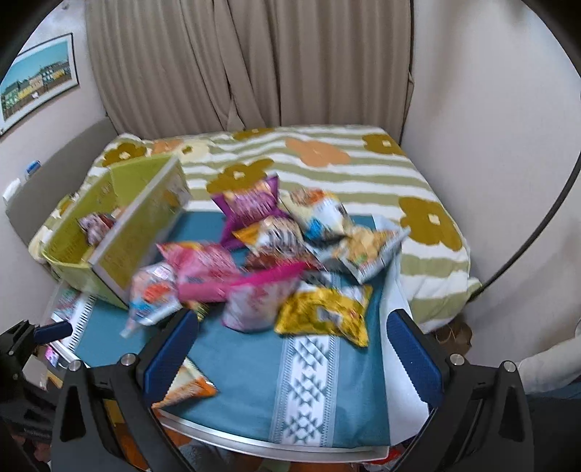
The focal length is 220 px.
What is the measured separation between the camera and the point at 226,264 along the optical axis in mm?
295

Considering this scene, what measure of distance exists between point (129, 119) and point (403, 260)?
190.9 centimetres

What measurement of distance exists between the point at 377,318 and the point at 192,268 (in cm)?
24.8

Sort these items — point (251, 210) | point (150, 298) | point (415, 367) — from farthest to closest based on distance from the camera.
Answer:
point (251, 210) → point (150, 298) → point (415, 367)

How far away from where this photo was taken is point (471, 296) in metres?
0.46

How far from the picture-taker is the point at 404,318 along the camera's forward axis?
9.3 centimetres

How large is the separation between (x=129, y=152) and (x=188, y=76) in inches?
24.79

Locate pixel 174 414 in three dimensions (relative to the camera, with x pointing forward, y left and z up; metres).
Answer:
(0.195, 0.150, -0.215)

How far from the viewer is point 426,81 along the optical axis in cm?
77.4

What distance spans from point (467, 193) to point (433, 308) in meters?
0.54

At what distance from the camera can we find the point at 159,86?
102.7 cm

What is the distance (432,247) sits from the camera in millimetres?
581

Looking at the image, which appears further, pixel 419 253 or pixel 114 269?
pixel 419 253

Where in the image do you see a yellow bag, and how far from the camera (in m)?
[323,309], 0.250 m

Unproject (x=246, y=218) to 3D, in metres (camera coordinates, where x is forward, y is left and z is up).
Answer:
(0.344, 0.071, 0.045)

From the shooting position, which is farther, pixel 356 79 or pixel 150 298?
pixel 356 79

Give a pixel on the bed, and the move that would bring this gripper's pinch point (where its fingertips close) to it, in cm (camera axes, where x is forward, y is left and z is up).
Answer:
[326, 160], offset (78.0, -15.3, 41.4)

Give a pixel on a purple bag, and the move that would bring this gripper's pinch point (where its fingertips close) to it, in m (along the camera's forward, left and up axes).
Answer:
(250, 203), offset (0.216, 0.066, 0.106)

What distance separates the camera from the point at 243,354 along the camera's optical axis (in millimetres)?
259

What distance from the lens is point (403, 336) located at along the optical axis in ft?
0.29
